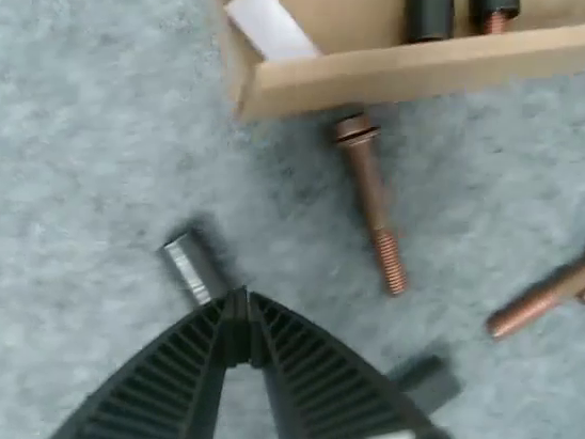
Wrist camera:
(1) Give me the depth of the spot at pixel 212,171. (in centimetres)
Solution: Roughly 18.9 centimetres.
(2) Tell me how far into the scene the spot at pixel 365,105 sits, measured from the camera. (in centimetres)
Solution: Estimated at 19.8 centimetres.
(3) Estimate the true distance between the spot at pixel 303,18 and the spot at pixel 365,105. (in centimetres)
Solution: 4.2 centimetres or so.
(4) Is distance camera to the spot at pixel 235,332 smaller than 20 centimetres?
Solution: Yep
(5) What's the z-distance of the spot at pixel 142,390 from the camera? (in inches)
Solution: Maybe 3.7 inches.
